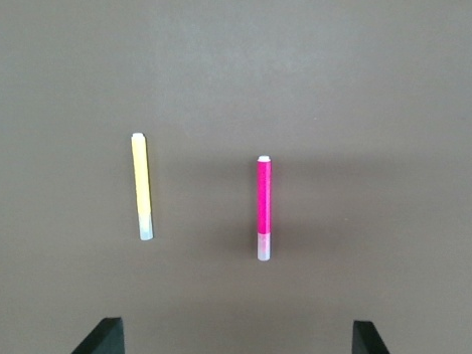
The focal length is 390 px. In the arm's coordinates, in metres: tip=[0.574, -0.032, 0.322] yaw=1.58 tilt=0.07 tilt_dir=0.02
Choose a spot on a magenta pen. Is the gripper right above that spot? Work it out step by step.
Magenta pen: at (265, 208)
Spot straight below the gripper: (255, 187)
Error right in the picture ≈ 0.011 m
Error up in the picture ≈ -0.025 m
Picture right, in the arm's axes = (cos(yaw), sin(yaw)) = (cos(1.58), sin(1.58)) = (-0.009, 1.000)
Picture up, in the arm's axes = (-sin(yaw), cos(yaw)) = (-1.000, -0.009)
Move = error right × picture right + error up × picture up = 0.011 × (-0.009, 1.000) + (-0.025) × (-1.000, -0.009) = (0.025, 0.011) m
Goal = tip + move = (0.574, -0.032) + (0.025, 0.011) = (0.599, -0.021) m
Length of the move = √(0.025² + 0.011²) = 0.027 m
Lined up (within 0.02 m)? 0.027 ≥ 0.02, so no
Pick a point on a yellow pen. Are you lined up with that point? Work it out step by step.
Yellow pen: at (141, 187)
Spot straight below the gripper: (255, 187)
Error right in the picture ≈ -0.141 m
Error up in the picture ≈ 0.003 m
Picture right, in the arm's axes = (cos(yaw), sin(yaw)) = (cos(1.58), sin(1.58)) = (-0.009, 1.000)
Picture up, in the arm's axes = (-sin(yaw), cos(yaw)) = (-1.000, -0.009)
Move = error right × picture right + error up × picture up = -0.141 × (-0.009, 1.000) + 0.003 × (-1.000, -0.009) = (-0.002, -0.141) m
Goal = tip + move = (0.574, -0.032) + (-0.002, -0.141) = (0.572, -0.173) m
Length of the move = √((-0.002)² + (-0.141)²) = 0.141 m
Lined up (within 0.02 m)? 0.141 ≥ 0.02, so no
